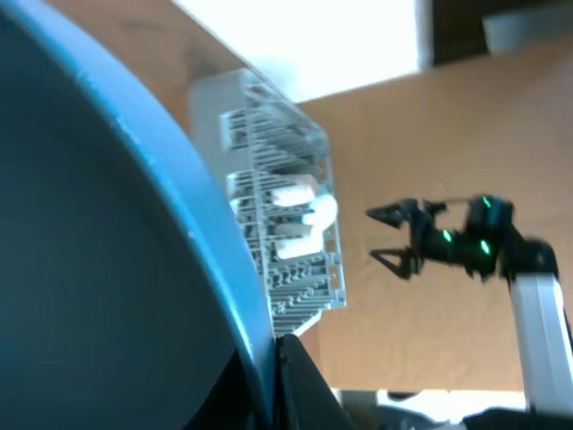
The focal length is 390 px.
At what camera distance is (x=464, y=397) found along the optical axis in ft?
3.282

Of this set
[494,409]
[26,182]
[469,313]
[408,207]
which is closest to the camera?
[26,182]

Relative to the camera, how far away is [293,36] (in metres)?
0.803

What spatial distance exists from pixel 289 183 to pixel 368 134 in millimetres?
357

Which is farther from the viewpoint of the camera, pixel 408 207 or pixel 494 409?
pixel 408 207

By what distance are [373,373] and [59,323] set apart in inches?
41.46

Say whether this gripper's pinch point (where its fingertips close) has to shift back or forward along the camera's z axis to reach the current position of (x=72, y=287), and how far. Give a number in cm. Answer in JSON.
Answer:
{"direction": "forward", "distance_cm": 3.0}

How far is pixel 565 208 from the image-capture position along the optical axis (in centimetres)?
90.1

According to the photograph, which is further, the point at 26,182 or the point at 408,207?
the point at 408,207

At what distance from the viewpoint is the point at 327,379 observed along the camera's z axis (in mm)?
1095

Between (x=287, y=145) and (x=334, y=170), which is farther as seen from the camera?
(x=334, y=170)

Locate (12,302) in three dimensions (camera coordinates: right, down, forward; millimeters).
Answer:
(-98, 31, 133)

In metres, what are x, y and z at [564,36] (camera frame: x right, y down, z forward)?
(0.623, -0.402, 0.899)

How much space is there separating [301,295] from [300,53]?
1.771ft

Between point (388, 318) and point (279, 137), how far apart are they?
592 mm

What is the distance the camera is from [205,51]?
2.272 ft

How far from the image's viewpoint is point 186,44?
63.4 cm

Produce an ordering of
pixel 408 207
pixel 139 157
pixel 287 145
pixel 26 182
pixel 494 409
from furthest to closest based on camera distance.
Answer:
pixel 287 145 > pixel 408 207 > pixel 494 409 > pixel 26 182 > pixel 139 157

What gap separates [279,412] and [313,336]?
3.432ft

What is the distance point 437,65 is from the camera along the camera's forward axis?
39.19 inches

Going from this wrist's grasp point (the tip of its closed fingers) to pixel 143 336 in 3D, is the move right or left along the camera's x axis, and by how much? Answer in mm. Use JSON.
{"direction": "left", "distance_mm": 39}

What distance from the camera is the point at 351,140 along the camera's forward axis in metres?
1.070

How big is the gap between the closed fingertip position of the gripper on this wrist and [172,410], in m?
0.048

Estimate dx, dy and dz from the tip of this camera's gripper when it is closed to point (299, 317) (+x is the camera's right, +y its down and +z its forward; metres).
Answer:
(0.030, 0.169, 0.681)

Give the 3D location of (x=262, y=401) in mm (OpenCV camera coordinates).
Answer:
(-4, 32, 66)

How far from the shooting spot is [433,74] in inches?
39.29

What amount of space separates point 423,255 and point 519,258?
14.0 centimetres
